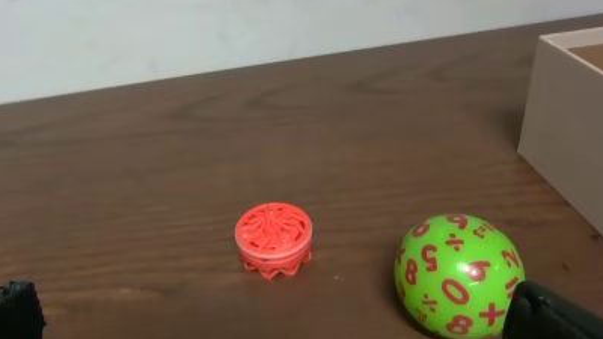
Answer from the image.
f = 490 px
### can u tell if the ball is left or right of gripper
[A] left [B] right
[B]

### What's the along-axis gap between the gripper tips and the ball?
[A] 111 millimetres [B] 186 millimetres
[A]

